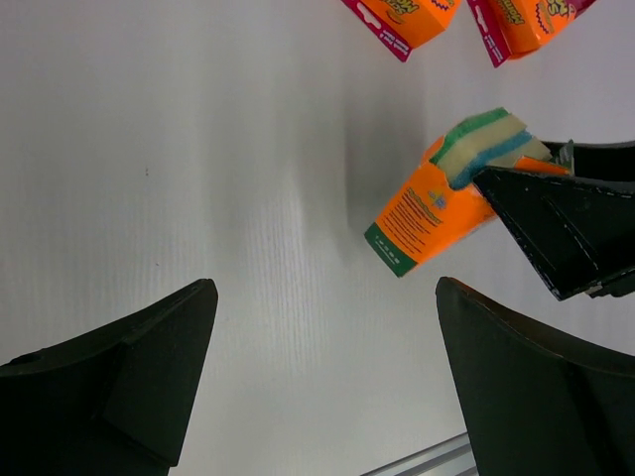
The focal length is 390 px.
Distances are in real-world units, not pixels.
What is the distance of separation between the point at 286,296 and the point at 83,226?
14.8 cm

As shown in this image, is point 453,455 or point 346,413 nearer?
point 346,413

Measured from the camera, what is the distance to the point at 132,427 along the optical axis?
8.7 centimetres

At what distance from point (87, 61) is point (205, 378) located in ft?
0.74

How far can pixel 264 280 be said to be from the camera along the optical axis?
0.981 feet

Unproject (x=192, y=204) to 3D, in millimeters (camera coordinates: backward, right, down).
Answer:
(-271, -91, -24)

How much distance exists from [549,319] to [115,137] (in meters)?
0.50

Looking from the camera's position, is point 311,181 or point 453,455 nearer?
point 311,181

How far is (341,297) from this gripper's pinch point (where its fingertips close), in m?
0.19

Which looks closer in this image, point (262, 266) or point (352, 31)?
point (262, 266)

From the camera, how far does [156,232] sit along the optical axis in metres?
0.26

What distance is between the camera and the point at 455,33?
377 mm

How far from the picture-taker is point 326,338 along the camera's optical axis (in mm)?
328

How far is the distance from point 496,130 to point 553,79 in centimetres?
30.6

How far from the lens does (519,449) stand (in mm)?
86

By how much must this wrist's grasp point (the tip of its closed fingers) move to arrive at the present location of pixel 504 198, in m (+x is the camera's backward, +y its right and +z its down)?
(-0.061, 0.098, -0.041)

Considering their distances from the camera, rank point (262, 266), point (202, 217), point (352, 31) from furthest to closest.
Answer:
point (352, 31) > point (262, 266) > point (202, 217)

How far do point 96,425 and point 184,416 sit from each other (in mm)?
47

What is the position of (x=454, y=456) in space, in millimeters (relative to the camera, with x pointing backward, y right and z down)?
(-409, 141, 233)

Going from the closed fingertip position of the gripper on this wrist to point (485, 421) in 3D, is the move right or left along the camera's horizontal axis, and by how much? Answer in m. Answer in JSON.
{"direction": "right", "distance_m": 0.043}

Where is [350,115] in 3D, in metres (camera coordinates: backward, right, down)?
(-0.327, 0.024, -0.104)

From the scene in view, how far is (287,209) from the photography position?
0.30m

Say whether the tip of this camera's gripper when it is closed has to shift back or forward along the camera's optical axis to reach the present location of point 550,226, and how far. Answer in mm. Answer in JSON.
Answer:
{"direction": "forward", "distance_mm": 53}

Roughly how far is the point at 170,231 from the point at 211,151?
0.209 ft

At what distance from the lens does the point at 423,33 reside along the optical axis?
328 mm

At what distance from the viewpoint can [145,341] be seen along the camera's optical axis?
0.09 metres

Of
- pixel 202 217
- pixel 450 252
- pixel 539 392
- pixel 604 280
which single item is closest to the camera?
pixel 539 392
